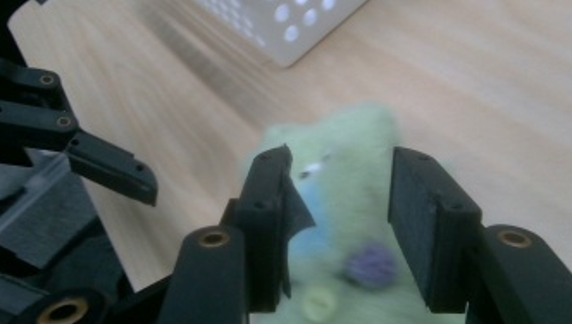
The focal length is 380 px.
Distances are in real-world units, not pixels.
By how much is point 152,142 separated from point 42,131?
0.339 ft

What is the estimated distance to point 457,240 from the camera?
2.84 inches

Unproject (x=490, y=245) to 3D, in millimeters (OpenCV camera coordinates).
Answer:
(36, 15, 65)

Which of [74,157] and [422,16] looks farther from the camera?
[422,16]

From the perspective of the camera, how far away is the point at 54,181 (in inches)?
51.02

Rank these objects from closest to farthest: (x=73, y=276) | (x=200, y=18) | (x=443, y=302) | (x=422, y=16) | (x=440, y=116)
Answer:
(x=443, y=302), (x=440, y=116), (x=422, y=16), (x=200, y=18), (x=73, y=276)

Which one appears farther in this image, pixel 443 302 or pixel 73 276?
pixel 73 276

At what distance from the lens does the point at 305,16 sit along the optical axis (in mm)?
215

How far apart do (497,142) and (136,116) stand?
0.230 m

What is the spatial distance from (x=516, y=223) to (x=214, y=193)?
148 mm

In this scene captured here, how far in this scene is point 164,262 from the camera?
0.204m

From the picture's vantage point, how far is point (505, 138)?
165 millimetres

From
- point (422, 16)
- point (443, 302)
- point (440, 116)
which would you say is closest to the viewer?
point (443, 302)

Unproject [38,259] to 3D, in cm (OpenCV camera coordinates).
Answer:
(-73.2, 28.8, 115.4)

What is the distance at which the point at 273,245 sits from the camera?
7.4 centimetres

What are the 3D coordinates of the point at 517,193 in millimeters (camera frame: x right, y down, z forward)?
(97, 13, 152)

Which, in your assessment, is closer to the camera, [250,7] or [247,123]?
[250,7]

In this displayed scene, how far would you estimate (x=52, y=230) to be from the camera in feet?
3.909

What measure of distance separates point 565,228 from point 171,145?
213 millimetres

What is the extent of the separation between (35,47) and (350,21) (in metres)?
0.334

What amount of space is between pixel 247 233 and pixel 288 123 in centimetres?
14.8

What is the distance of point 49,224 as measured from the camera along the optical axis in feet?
3.965

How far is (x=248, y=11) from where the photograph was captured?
0.195 meters
